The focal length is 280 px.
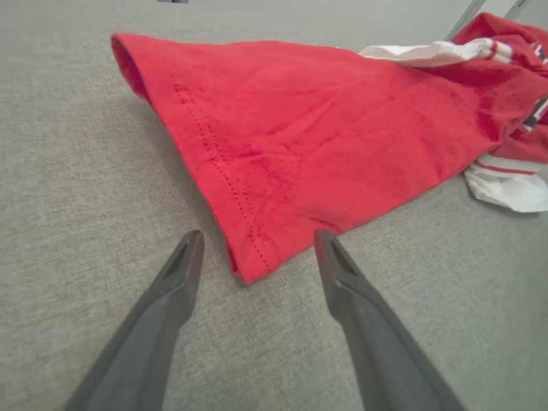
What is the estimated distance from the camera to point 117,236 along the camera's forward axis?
0.111m

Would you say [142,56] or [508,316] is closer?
[142,56]

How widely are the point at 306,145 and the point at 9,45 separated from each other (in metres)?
0.188

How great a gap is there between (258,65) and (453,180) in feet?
0.580

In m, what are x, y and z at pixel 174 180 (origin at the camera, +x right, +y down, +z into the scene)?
(-0.048, -0.012, 0.135)

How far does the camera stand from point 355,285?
7.8cm

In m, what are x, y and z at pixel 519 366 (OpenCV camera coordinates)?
(0.142, 0.093, 0.155)

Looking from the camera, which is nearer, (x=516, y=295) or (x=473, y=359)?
(x=473, y=359)

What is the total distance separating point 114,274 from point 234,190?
5.7 cm

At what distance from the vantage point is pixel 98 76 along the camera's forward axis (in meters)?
0.164

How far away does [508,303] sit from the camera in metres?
0.178

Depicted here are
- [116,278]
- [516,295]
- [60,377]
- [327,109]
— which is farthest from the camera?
[516,295]

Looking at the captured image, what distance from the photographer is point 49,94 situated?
14.3 cm

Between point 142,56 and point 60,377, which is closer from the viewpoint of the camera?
point 60,377

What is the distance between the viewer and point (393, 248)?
160 mm

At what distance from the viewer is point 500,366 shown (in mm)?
149

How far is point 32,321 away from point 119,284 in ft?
0.092

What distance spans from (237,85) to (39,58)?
12.6cm

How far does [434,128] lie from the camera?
185mm

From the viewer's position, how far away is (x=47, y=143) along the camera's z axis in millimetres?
124

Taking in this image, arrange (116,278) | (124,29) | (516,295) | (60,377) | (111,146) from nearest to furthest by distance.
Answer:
(60,377) < (116,278) < (111,146) < (516,295) < (124,29)

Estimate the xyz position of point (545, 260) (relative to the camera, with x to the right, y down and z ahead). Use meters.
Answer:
(0.219, 0.044, 0.222)

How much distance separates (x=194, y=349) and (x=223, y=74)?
4.84 inches
